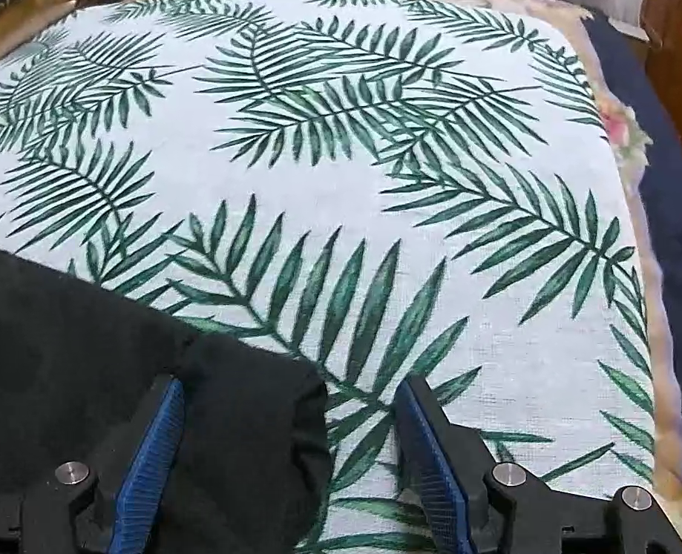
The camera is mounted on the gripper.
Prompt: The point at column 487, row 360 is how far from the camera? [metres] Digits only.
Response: 0.136

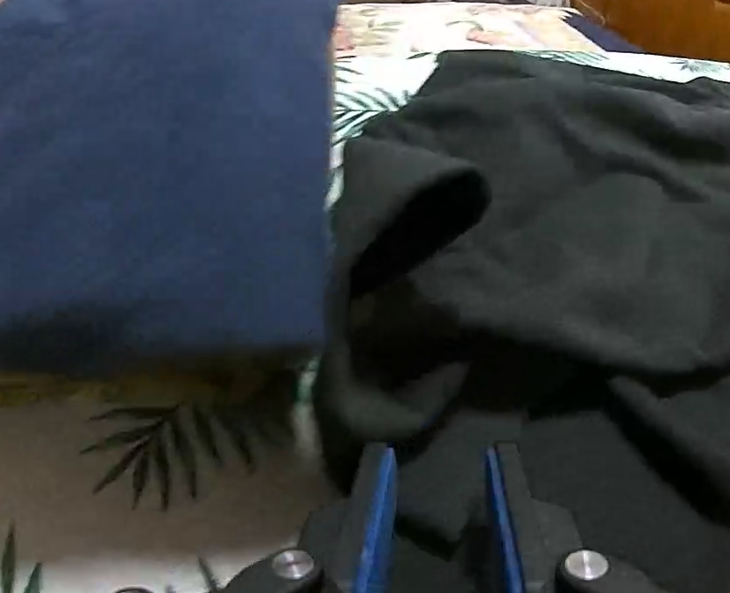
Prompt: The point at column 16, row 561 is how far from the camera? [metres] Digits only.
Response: 0.125

